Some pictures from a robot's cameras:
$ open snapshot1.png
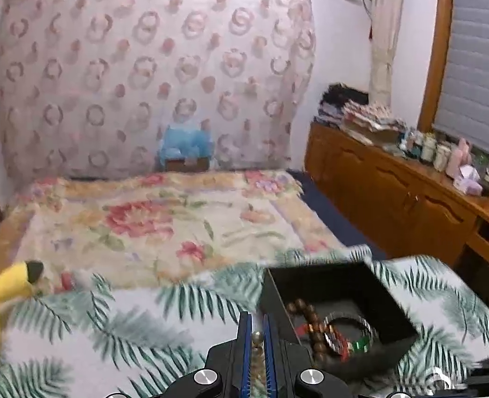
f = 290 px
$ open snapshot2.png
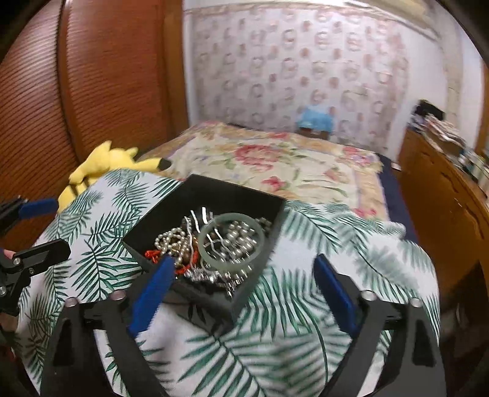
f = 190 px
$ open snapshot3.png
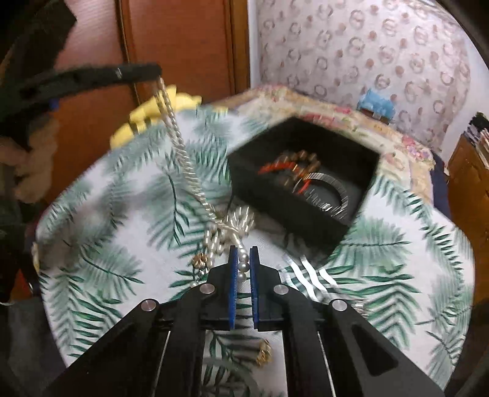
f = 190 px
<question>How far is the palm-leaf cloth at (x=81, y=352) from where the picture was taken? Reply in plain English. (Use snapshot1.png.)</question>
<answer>By my estimate, the palm-leaf cloth at (x=81, y=352) is 0.22 m from the camera.</answer>
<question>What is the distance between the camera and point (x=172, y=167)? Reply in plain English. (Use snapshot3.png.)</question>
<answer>The camera is separated from point (x=172, y=167) by 0.26 m.</answer>
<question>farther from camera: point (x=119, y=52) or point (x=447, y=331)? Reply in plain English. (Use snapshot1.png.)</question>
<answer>Seen from the camera, of point (x=119, y=52) and point (x=447, y=331) the further one is point (x=119, y=52).</answer>
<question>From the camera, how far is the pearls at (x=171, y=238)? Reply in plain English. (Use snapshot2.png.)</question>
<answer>The pearls at (x=171, y=238) sit 0.21 m from the camera.</answer>
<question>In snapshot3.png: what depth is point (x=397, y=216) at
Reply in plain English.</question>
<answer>From where the picture was taken, point (x=397, y=216) is about 0.18 m away.</answer>
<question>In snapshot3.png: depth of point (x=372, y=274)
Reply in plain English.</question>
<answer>Measured from the camera, point (x=372, y=274) is 0.14 m away.</answer>
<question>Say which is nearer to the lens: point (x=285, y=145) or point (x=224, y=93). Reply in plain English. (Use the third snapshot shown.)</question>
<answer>Of the two, point (x=285, y=145) and point (x=224, y=93), the one nearest the camera is point (x=285, y=145).</answer>
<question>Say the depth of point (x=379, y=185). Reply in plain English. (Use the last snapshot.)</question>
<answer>By my estimate, point (x=379, y=185) is 0.21 m from the camera.</answer>
